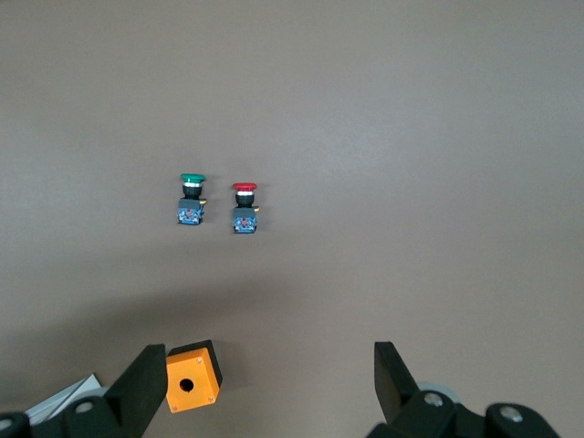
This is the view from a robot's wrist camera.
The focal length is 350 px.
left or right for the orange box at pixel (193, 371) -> Left, no doubt.
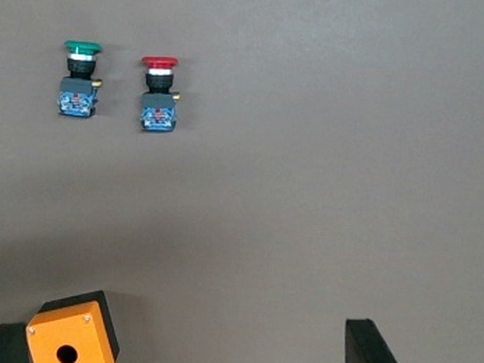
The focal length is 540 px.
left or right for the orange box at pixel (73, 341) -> Left, no doubt.
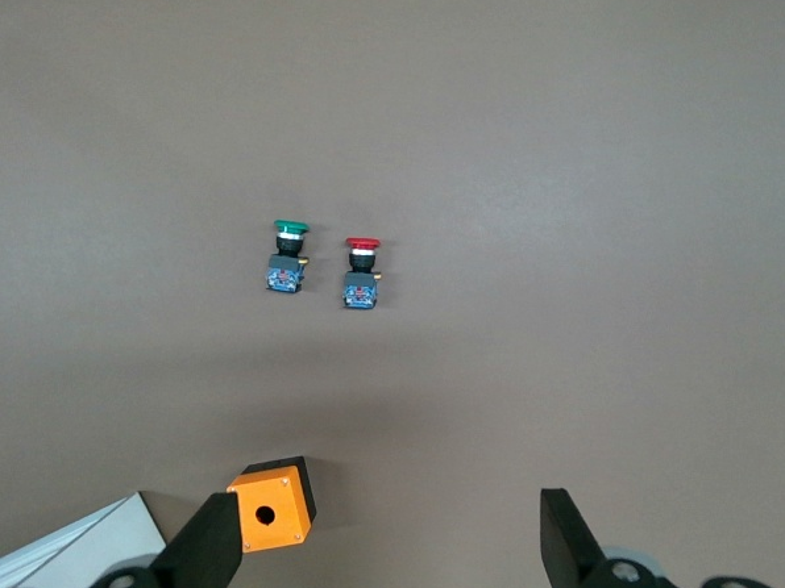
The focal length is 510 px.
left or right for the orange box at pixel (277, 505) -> Left, no doubt.
